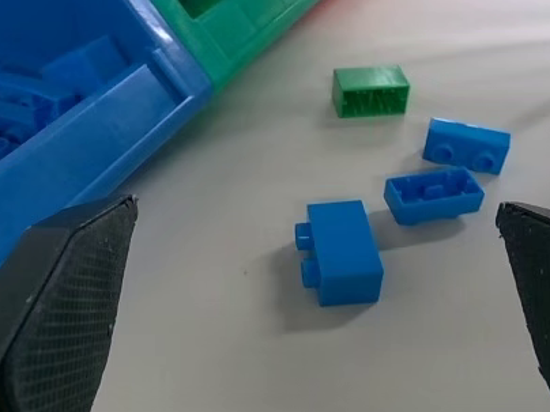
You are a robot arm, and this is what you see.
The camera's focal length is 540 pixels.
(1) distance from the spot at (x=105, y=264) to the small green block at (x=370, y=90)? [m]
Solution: About 0.189 m
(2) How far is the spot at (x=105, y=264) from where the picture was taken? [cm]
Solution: About 8.6 cm
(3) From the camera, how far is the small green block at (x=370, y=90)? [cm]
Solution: About 24.9 cm
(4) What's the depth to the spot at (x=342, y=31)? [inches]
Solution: About 12.4 in
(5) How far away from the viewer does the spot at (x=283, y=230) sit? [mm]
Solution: About 200 mm
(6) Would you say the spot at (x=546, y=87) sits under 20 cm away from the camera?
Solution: No
